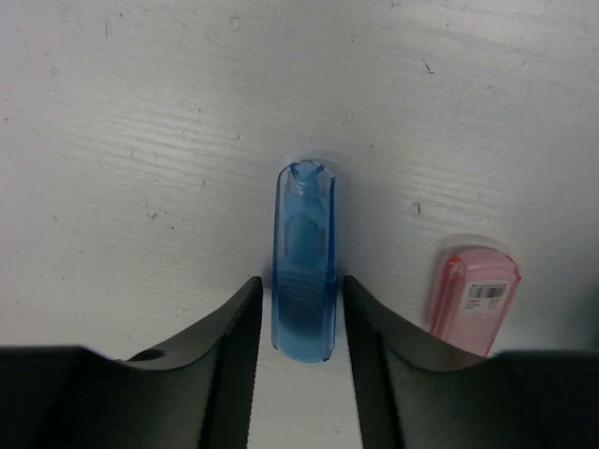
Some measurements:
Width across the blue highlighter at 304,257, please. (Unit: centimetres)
2.3 centimetres

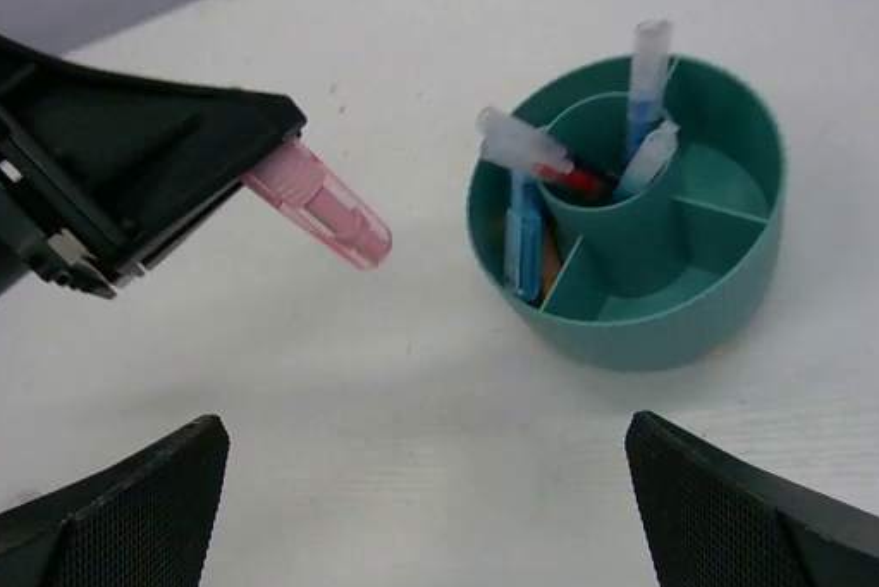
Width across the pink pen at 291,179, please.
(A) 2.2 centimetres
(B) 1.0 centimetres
A

